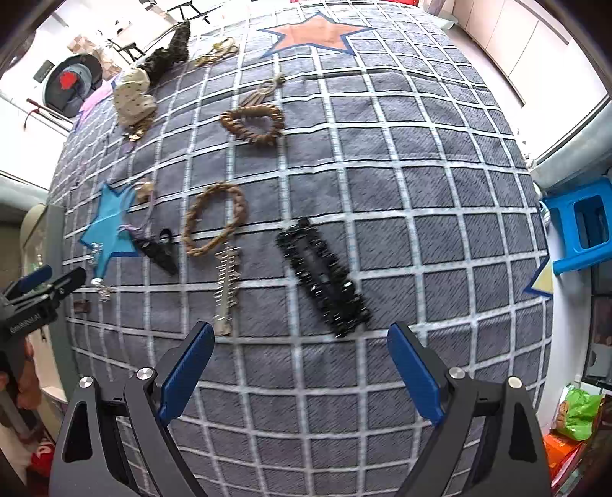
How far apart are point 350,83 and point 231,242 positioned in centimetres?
18.1

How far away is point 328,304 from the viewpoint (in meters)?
0.146

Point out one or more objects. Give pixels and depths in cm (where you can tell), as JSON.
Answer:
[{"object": "spiky silver clip", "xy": [228, 287], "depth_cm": 15.9}, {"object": "braided tan ring", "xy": [214, 218]}, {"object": "long black beaded clip", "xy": [323, 277], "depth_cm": 14.8}]

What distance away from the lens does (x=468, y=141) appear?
0.148 m

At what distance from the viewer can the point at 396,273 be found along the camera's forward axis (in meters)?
0.147

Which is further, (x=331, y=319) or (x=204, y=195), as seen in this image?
(x=204, y=195)

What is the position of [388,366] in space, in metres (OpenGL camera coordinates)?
(0.060, -0.072, -0.140)

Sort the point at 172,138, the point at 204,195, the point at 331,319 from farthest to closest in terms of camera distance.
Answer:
the point at 172,138 > the point at 204,195 > the point at 331,319

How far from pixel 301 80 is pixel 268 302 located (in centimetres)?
20.6

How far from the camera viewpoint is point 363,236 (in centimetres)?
15.3

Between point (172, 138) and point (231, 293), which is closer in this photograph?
point (231, 293)

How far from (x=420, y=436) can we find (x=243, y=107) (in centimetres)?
31.2

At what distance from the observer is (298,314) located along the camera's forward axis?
15.4cm

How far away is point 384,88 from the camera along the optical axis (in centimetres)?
16.5

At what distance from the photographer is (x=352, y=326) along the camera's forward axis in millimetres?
143

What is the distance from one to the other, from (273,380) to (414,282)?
0.118m

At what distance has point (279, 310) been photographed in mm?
156

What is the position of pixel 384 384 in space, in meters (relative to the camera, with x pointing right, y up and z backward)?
(0.058, -0.085, -0.139)
